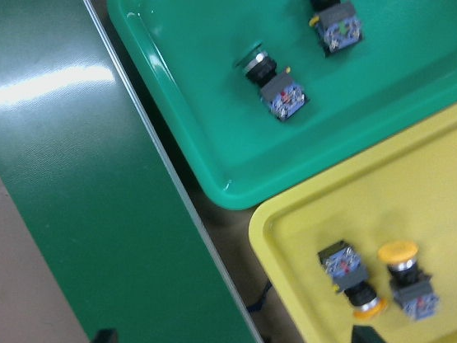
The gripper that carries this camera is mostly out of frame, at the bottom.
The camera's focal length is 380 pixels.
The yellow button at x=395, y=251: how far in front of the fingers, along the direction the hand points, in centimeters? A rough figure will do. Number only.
22
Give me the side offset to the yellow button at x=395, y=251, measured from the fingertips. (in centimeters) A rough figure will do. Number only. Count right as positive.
+18
